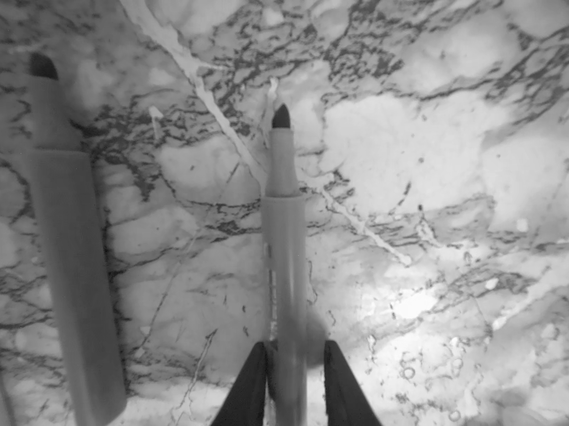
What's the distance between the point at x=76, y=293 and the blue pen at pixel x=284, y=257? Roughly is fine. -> about 0.07m
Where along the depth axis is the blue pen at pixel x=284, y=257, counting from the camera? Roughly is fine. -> about 0.08m
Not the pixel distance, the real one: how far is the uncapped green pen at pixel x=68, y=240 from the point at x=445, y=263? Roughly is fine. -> about 0.13m
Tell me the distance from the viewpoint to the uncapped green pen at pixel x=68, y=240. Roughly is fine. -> about 0.08m
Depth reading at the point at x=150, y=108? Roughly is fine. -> about 0.08m
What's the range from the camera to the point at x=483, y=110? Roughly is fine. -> about 0.08m
